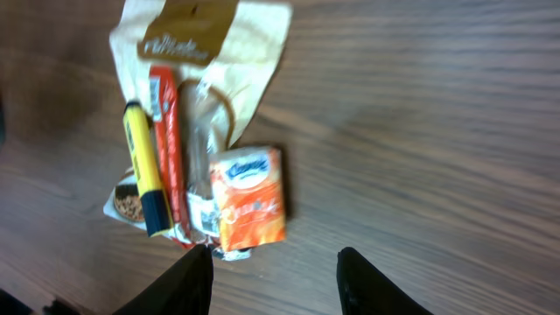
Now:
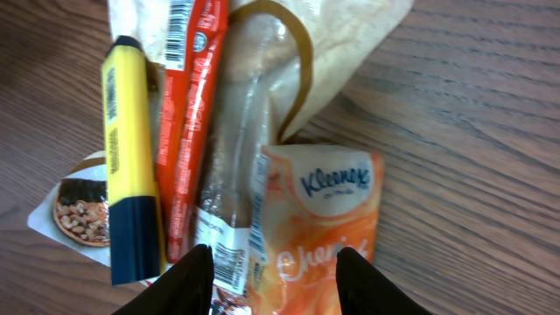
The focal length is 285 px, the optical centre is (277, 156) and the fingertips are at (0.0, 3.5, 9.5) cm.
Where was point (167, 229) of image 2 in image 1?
[171, 205]
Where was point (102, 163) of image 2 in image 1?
[133, 174]
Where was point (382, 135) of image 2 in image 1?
[285, 135]
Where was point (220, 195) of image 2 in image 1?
[196, 183]
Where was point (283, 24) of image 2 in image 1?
[205, 88]
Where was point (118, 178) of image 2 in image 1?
[141, 182]
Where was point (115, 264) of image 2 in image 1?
[147, 226]
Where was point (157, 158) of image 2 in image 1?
[160, 168]
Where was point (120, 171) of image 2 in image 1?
[141, 178]
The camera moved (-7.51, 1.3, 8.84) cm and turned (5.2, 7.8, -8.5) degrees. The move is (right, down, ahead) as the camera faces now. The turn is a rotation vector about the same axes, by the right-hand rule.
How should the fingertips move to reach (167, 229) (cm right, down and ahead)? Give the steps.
Match in image 1: (171, 205)
Lens distortion: small
Corrected for the turn = (171, 205) rotated by (-5.2, -7.8, 8.5) degrees = (113, 215)
Disparity in x = 113 - 167 = -54 px
Pixels from centre = 113 - 277 = -164 px
Depth = (focal length * move right - pixels from centre * move ahead) / disparity = (285 * (-7.51) - (-164) * 8.84) / (-54) = (-2140.35 - (-1449.76)) / (-54) = -690.59 / (-54) = 12.8 cm
Right of the camera = (x - centre x) * depth / focal length = (167 - 277) * 12.8 / 285 = -4.9 cm
Down from the camera = (y - centre y) * depth / focal length = (229 - 156) * 12.8 / 285 = 3.3 cm
Offset = (right, down, depth) - fingertips = (-4.9, 3.3, 12.8) - (0.0, 3.5, 9.5) = (-4.9, -0.2, 3.3) cm
Is that point where the fingertips would close? no
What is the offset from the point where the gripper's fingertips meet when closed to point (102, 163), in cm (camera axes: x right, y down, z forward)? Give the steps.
Match in image 1: (133, 174)
Lens distortion: small, but the point shifts too little to triangulate reliably
Depth ~ 15.6 cm
Right of the camera = (x - centre x) * depth / focal length = (102 - 277) * 15.6 / 285 = -9.6 cm
Down from the camera = (y - centre y) * depth / focal length = (163 - 156) * 15.6 / 285 = 0.4 cm
Offset = (right, down, depth) - fingertips = (-9.6, 0.4, 15.6) - (0.0, 3.5, 9.5) = (-9.6, -3.1, 6.1) cm
Is that point where the fingertips would close? no
